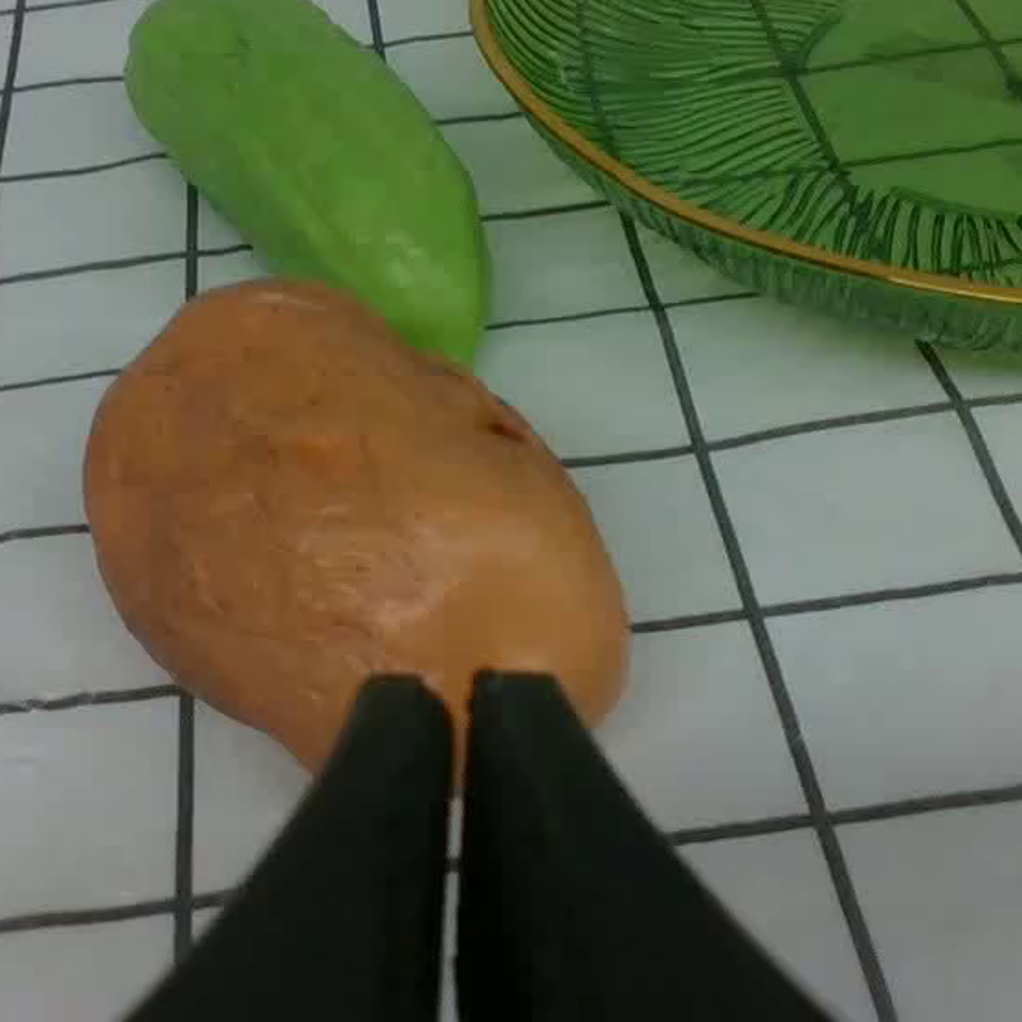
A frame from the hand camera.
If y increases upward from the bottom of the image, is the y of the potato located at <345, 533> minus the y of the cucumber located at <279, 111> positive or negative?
negative
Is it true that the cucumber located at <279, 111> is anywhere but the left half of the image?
no
